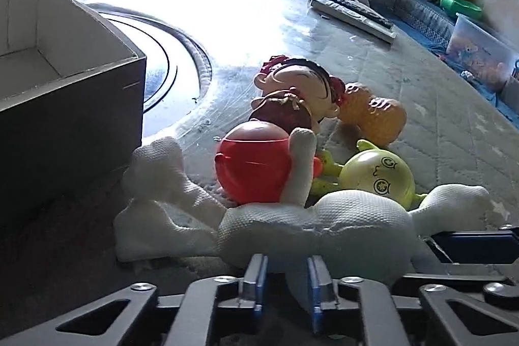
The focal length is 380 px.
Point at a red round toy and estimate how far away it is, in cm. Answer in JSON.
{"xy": [254, 165], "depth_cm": 19.5}
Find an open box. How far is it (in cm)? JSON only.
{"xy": [5, 78], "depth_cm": 23.4}
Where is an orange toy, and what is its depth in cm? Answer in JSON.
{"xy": [373, 114], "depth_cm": 30.3}
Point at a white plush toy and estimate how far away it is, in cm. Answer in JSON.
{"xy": [325, 226], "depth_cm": 17.0}
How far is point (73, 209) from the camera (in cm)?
18.2
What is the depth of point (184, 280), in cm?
17.7
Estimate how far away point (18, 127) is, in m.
0.135
